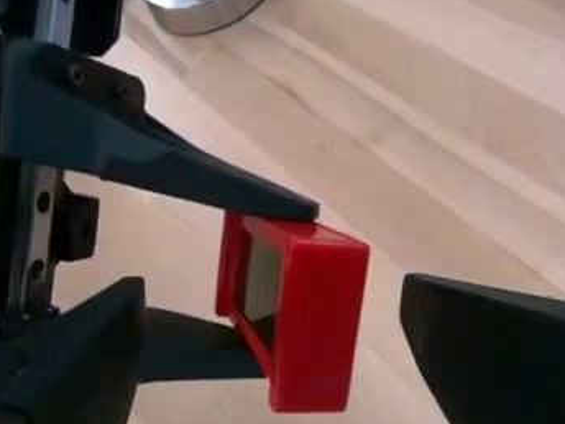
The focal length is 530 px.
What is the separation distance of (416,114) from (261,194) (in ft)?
0.92

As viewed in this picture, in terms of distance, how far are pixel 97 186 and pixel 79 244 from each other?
280 mm

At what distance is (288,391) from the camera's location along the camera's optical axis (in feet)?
0.35

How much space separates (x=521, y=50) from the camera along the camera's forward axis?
383 mm

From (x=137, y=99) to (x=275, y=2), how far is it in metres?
0.34

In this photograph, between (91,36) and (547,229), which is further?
(547,229)

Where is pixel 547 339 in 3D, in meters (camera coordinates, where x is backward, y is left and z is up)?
(-0.072, -0.034, -0.016)

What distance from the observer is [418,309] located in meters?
0.10

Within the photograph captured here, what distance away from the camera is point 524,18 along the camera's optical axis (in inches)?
15.50

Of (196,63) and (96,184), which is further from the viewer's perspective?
(196,63)

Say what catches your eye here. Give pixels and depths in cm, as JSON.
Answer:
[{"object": "small red clock", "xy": [294, 311], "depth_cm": 10.8}]

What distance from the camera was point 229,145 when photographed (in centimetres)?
41.7

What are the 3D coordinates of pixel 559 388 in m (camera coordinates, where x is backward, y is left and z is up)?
(-0.068, -0.033, -0.021)

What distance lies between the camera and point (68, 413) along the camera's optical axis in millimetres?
66

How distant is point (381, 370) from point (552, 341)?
10.02 inches

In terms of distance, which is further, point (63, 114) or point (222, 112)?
point (222, 112)

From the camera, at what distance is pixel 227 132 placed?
16.63 inches

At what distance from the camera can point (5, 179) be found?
14.2 cm
